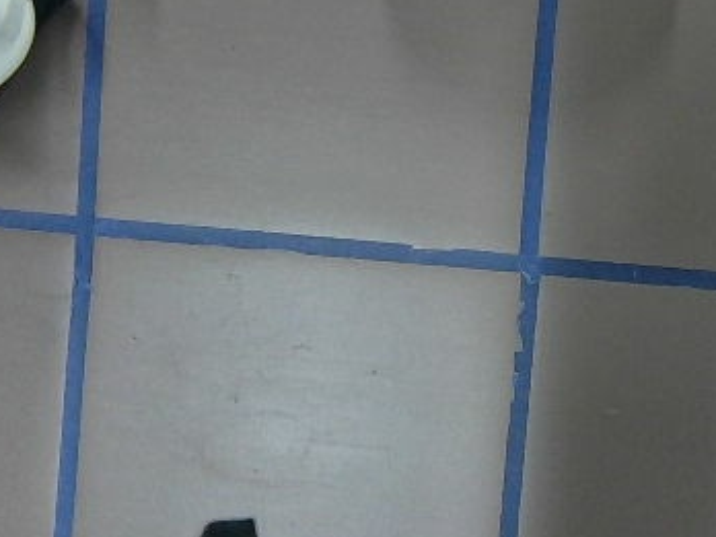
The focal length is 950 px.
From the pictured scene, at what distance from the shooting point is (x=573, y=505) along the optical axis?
510 millimetres

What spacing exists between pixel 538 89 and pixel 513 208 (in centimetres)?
6.4

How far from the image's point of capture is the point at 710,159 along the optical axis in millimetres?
478

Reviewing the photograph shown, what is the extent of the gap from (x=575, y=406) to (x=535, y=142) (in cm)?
14.1

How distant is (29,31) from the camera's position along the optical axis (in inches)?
18.93

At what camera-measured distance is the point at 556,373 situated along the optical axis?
0.50 m

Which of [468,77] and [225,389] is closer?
[468,77]

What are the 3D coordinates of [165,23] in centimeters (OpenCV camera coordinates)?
(-10.2, -13.1, 51.5)

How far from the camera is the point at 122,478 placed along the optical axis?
546mm

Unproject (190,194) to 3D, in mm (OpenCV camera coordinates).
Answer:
(-89, -40, 523)

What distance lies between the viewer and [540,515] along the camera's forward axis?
51.3 centimetres

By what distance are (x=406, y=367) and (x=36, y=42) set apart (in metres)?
0.26

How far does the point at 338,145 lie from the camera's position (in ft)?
1.67

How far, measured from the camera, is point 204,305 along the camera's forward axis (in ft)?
1.73

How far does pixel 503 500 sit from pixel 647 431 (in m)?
0.09

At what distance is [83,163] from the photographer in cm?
53.0

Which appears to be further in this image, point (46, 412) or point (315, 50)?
point (46, 412)

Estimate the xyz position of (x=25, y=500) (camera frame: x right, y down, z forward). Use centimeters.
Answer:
(-17.9, 12.5, 55.5)

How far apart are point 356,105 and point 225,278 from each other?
0.12 m

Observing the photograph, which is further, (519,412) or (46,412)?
(46,412)

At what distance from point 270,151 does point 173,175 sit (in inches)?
2.12
